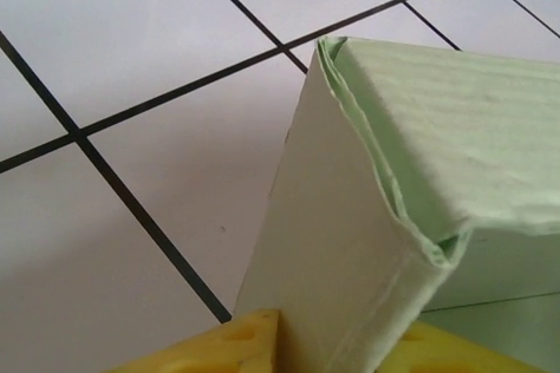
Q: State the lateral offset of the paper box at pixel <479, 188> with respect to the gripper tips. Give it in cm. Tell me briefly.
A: Looks like 2.0 centimeters right.
